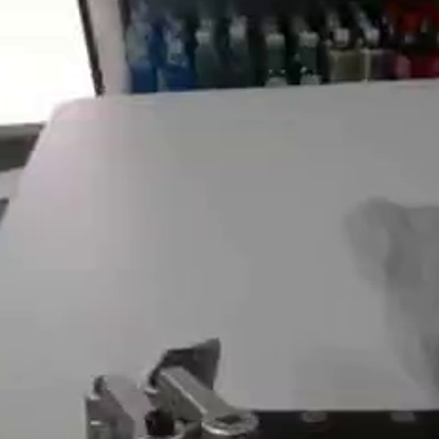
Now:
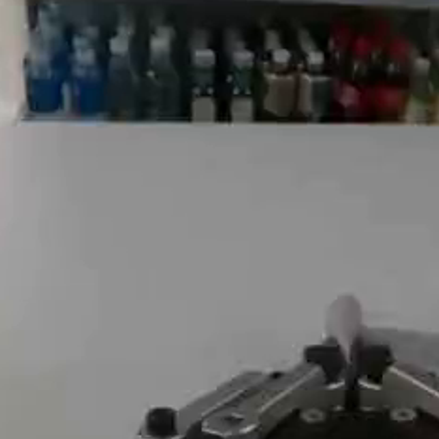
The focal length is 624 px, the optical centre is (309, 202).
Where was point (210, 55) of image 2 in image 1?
[280, 38]
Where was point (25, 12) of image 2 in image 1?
[121, 15]
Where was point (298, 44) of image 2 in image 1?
[356, 22]
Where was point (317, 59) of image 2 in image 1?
[373, 34]
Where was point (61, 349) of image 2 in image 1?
[233, 212]
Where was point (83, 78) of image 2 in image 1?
[175, 65]
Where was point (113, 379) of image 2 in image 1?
[265, 224]
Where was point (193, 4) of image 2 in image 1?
out of view
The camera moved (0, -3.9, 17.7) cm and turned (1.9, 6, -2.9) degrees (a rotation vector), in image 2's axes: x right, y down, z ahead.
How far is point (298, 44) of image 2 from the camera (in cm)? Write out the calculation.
In image 1: (356, 22)
Lens distortion: small
Corrected for the turn = (356, 22) rotated by (-1.9, -6, 2.9) degrees = (299, 46)
Disparity in y = 46 - 44 = 2 px, too small to triangulate
Depth by eye ≈ 123.9 cm
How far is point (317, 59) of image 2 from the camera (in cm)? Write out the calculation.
In image 1: (373, 34)
Lens distortion: small
Corrected for the turn = (373, 34) rotated by (-1.9, -6, 2.9) degrees = (315, 59)
Disparity in x = 315 - 317 = -2 px, too small to triangulate
Depth by eye ≈ 119.0 cm
